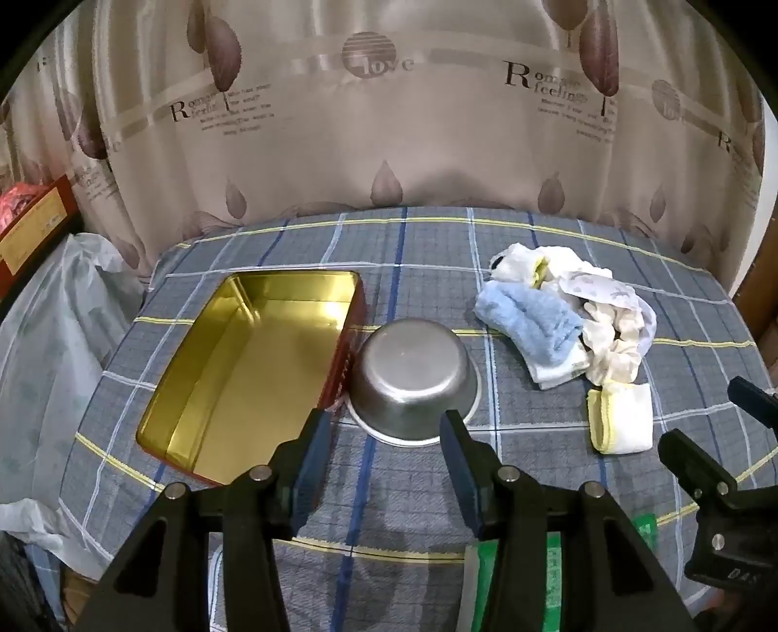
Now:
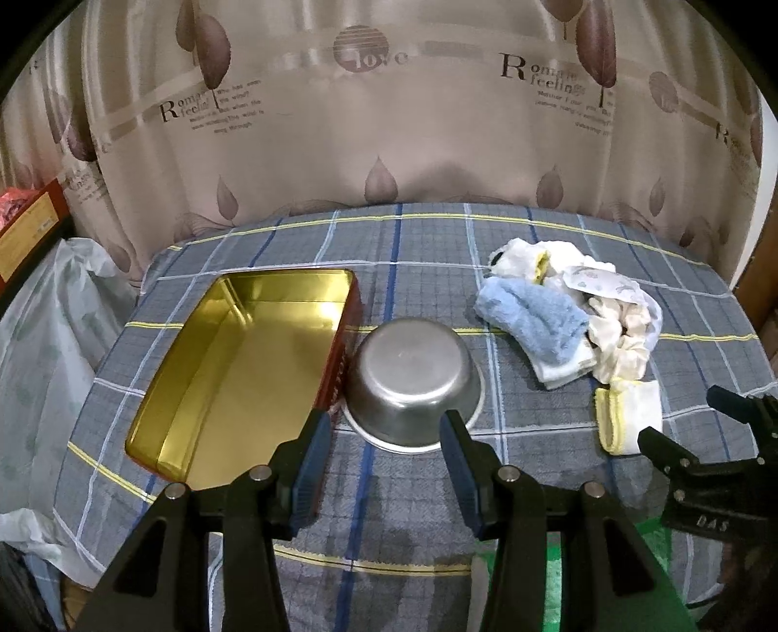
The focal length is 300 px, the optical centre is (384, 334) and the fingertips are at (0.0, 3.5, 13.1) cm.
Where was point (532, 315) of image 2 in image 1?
[528, 318]
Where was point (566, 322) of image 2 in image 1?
[560, 325]
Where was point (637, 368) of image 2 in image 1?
[629, 371]
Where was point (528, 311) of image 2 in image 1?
[524, 315]
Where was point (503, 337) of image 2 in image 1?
[500, 339]
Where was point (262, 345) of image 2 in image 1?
[269, 342]
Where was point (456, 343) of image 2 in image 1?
[455, 344]
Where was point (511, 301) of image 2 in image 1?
[508, 304]
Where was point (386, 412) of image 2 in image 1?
[388, 408]
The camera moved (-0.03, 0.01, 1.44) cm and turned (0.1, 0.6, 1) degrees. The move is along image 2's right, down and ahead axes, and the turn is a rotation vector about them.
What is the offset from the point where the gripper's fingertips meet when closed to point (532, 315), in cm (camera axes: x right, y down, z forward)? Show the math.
Same point in image 1: (528, 318)
Lens distortion: small
Without the rotation = (528, 318) rotated by (-0.1, -0.6, -1) degrees = (524, 316)
Parallax in x = 524 - 532 = -8 px, too small to triangulate
Depth ≈ 24.6 cm
Right of the camera ≈ 13.4 cm
Down from the camera ≈ -1.7 cm
Offset = (right, down, depth) - fingertips = (13.4, -1.7, 24.6) - (0.0, 3.5, 13.1) = (13.4, -5.2, 11.5) cm
Between the fingers? no
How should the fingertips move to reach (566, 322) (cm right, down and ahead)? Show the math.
Same point in image 1: (560, 325)
Lens distortion: too large to triangulate
Depth ≈ 22.5 cm
Right of the camera ≈ 15.8 cm
Down from the camera ≈ -1.1 cm
Offset = (right, down, depth) - fingertips = (15.8, -1.1, 22.5) - (0.0, 3.5, 13.1) = (15.8, -4.6, 9.4) cm
Between the fingers? no
